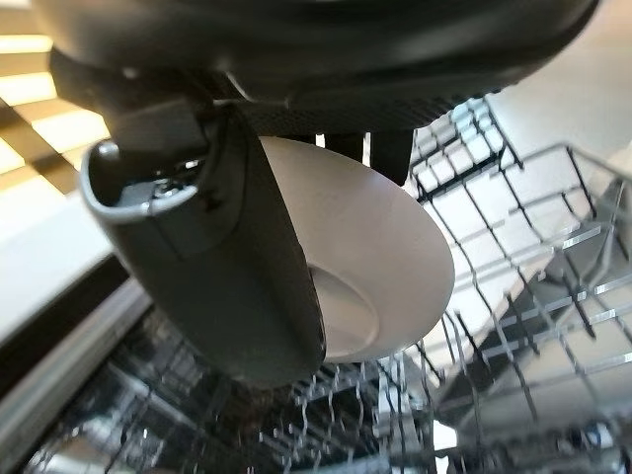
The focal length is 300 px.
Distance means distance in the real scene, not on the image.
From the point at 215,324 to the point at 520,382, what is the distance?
0.271 metres

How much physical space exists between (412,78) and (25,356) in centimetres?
21.7

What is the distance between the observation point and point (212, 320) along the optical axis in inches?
2.57

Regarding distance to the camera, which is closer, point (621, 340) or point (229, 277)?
point (229, 277)

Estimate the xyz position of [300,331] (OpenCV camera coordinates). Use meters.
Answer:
(-0.004, 0.022, 0.077)

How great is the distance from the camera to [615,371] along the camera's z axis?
204mm

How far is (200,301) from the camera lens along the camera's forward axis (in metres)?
0.061

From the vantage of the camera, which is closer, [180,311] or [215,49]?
[215,49]

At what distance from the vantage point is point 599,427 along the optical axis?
0.190 m

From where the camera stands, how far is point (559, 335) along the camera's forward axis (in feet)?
0.811

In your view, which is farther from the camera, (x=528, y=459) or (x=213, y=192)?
(x=528, y=459)

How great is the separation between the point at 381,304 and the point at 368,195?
0.150 ft

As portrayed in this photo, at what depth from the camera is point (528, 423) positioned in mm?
218

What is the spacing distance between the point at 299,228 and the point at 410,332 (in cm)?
7.1

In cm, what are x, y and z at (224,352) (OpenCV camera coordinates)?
(-2.3, 2.6, 7.3)

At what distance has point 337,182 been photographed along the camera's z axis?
0.103 m

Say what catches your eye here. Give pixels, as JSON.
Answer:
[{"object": "dishwasher rack", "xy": [513, 295]}, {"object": "white plate", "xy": [364, 267]}]

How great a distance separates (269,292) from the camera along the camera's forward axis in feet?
0.214
